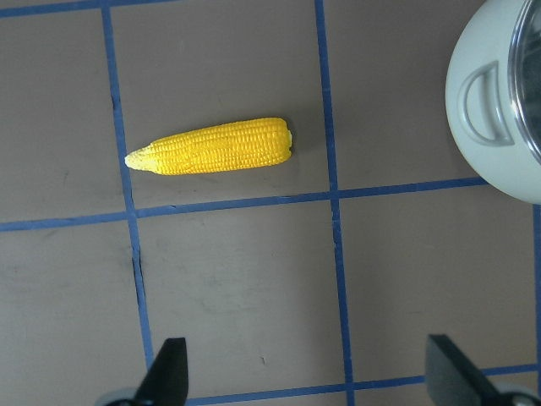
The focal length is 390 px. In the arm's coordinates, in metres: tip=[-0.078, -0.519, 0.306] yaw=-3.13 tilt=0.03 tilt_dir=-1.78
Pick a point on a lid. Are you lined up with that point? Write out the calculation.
Lid: at (527, 118)
Where the gripper would land: (282, 232)
Offset right in the picture ≈ 0.199 m
Offset up in the picture ≈ 0.113 m
Picture right, in the arm's axes = (cos(yaw), sin(yaw)) = (cos(-3.13), sin(-3.13)) = (-1.000, -0.012)
Picture up, in the arm's axes = (-sin(yaw), cos(yaw)) = (0.012, -1.000)
Move = offset right * picture right + offset up * picture up = 0.199 * (-1.000, -0.012) + 0.113 * (0.012, -1.000) = (-0.198, -0.115) m
Goal = tip + move = (-0.078, -0.519) + (-0.198, -0.115) = (-0.276, -0.634) m
Distance to move = sqrt((-0.198)^2 + (-0.115)^2) = 0.229 m
Lined up (within 0.02 m)? 0.229 >= 0.02, so no
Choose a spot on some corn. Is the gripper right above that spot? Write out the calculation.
Corn: at (252, 143)
Where the gripper would land: (282, 232)
Offset right in the picture ≈ -0.032 m
Offset up in the picture ≈ 0.100 m
Picture right, in the arm's axes = (cos(yaw), sin(yaw)) = (cos(-3.13), sin(-3.13)) = (-1.000, -0.012)
Picture up, in the arm's axes = (-sin(yaw), cos(yaw)) = (0.012, -1.000)
Move = offset right * picture right + offset up * picture up = -0.032 * (-1.000, -0.012) + 0.100 * (0.012, -1.000) = (0.033, -0.100) m
Goal = tip + move = (-0.078, -0.519) + (0.033, -0.100) = (-0.045, -0.619) m
Distance to move = sqrt(0.033^2 + (-0.100)^2) = 0.105 m
Lined up (within 0.02 m)? 0.105 >= 0.02, so no
